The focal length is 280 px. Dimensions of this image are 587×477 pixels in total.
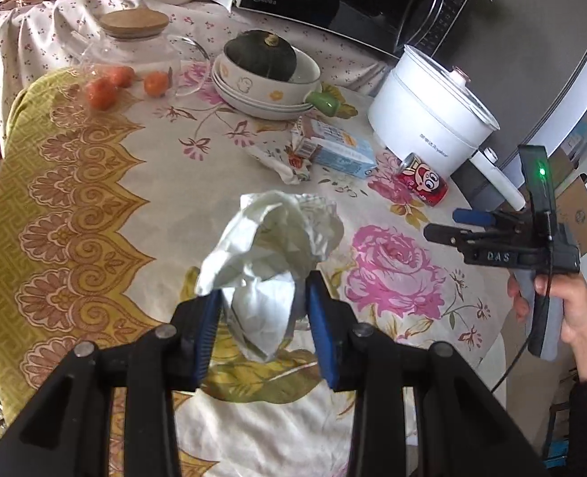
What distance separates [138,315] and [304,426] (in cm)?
16.4

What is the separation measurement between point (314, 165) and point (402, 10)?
1.249 feet

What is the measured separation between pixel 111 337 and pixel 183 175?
0.177m

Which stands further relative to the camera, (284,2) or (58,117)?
(284,2)

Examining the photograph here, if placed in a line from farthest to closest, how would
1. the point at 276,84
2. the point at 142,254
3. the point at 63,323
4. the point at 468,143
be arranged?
the point at 468,143 > the point at 276,84 > the point at 142,254 > the point at 63,323

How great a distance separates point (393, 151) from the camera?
448 millimetres

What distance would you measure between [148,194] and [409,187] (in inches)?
14.92

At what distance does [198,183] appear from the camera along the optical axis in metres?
0.272

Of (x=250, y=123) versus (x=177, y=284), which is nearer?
(x=177, y=284)

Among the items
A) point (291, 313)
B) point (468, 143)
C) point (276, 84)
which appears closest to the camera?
point (291, 313)

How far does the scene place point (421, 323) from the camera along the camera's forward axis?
0.964 feet

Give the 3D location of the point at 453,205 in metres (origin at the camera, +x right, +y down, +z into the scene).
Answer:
(0.318, -0.056, 0.479)

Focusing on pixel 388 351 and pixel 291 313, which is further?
pixel 291 313

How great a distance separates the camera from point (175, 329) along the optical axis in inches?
2.99

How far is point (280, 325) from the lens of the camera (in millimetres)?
104

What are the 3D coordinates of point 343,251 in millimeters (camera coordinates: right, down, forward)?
(57, 16, 308)

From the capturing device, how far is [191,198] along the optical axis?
25.9 centimetres

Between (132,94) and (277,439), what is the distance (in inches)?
17.06

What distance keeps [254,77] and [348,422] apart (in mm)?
391

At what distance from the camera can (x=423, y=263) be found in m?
0.350

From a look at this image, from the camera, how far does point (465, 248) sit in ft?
0.649

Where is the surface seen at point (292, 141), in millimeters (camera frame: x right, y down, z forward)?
(0, -128, 350)

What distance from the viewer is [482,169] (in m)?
0.464
